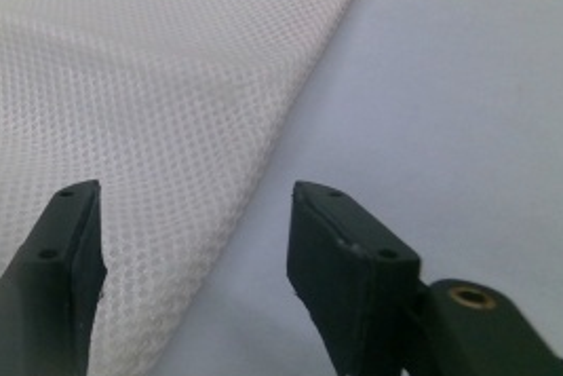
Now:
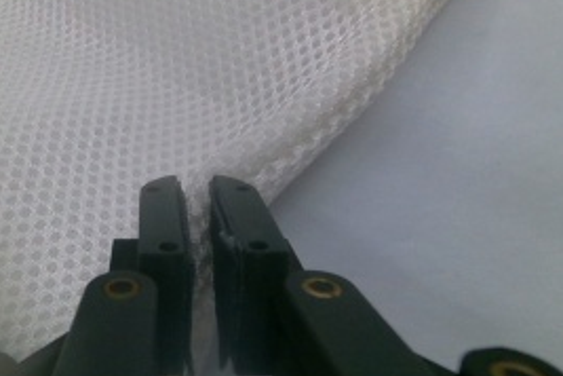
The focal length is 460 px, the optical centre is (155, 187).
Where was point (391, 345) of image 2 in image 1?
on the gripper
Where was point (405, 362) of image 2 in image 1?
on the gripper
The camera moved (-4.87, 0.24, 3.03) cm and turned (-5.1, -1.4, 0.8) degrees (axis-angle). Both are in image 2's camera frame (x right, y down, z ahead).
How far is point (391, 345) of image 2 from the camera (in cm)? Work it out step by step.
Same point in image 1: it moves with the camera, so can't triangulate
Estimated depth ≈ 5.6 cm
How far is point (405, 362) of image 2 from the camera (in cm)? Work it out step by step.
Same point in image 1: it moves with the camera, so can't triangulate
Estimated depth ≈ 5.3 cm
